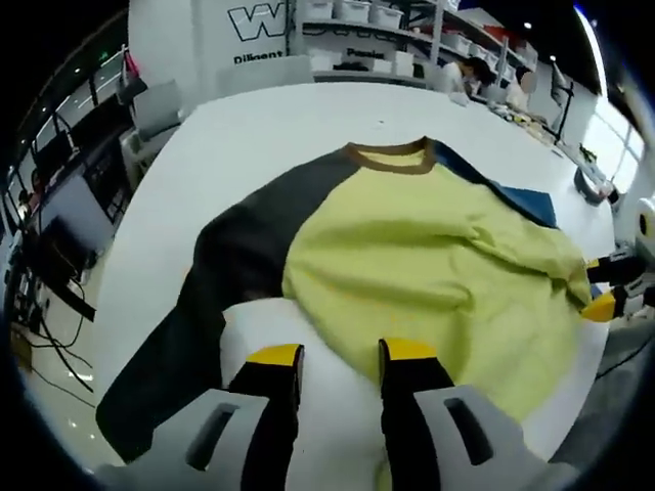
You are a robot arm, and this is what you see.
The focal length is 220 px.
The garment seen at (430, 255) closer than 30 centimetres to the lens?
Yes
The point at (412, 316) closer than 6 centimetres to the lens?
No
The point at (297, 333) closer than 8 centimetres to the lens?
No
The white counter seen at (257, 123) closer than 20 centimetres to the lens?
No
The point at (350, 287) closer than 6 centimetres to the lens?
No
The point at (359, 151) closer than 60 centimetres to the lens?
Yes
